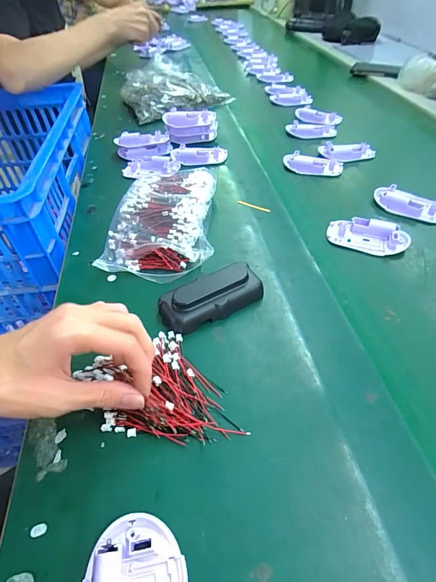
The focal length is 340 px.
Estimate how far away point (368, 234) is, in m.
0.422
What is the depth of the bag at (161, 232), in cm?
44.7
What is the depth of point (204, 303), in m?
0.337
